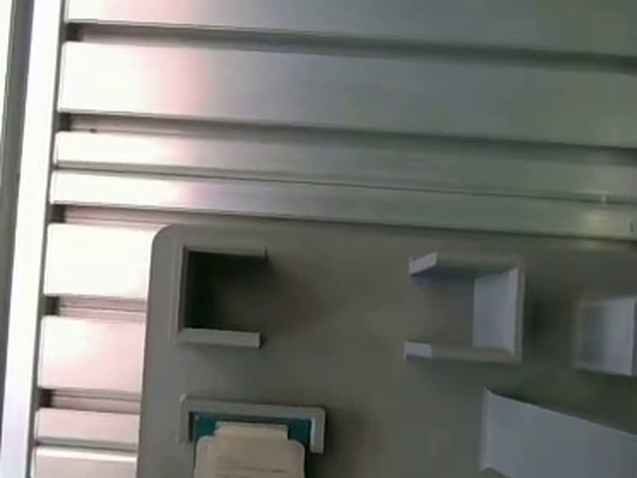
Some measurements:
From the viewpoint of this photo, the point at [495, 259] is 0.253 meters away.
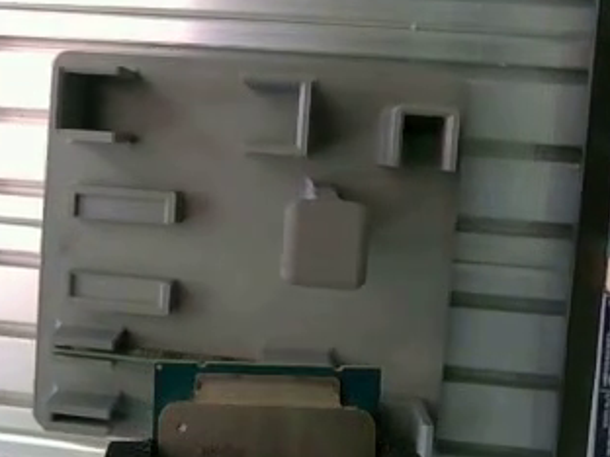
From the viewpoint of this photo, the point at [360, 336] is 0.417 meters away.
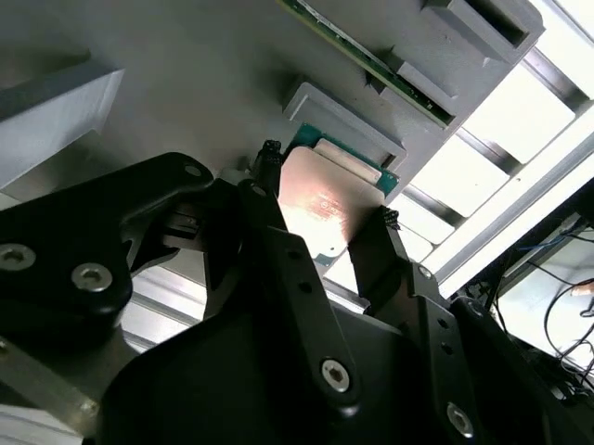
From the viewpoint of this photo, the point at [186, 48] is 0.155 meters away.
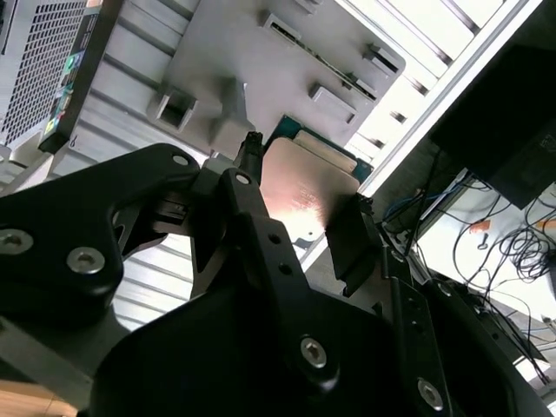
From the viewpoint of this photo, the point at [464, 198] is 1.398 meters away.
